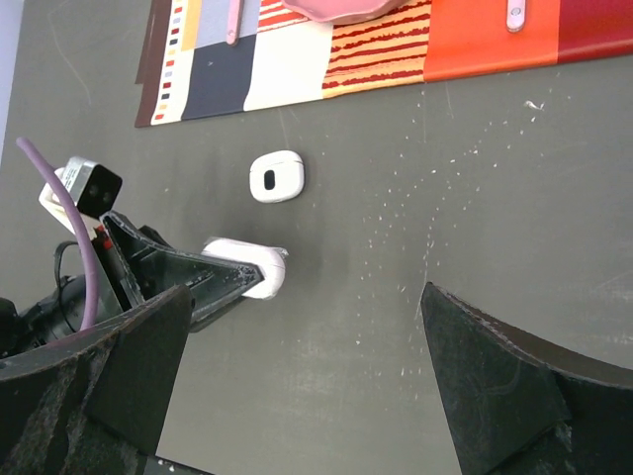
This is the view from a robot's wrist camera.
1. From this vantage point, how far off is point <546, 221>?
26.3 cm
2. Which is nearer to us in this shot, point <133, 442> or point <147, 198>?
Point <133, 442>
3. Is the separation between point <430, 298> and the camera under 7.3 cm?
No
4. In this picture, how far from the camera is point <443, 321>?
12.6 cm
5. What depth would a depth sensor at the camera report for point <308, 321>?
33.8 cm
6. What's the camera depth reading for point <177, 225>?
42.8 cm
